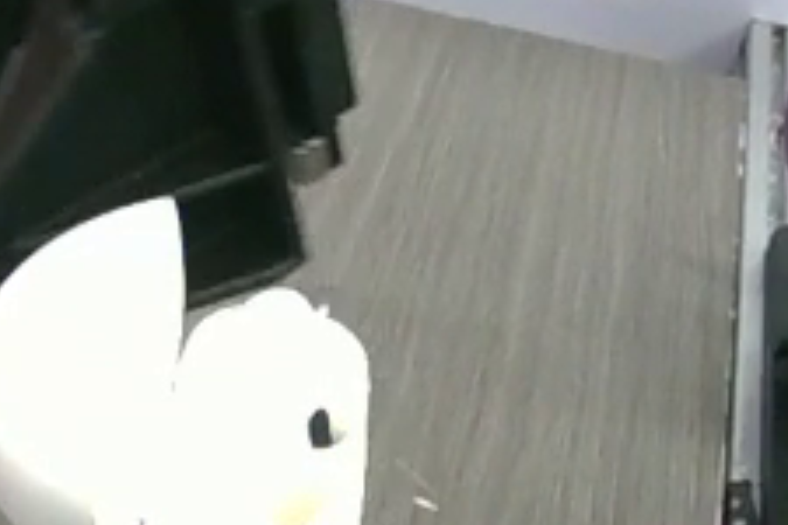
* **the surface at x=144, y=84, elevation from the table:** 20.5 cm
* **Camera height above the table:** 32.0 cm
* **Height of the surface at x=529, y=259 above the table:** 0.0 cm
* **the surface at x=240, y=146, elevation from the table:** 19.0 cm
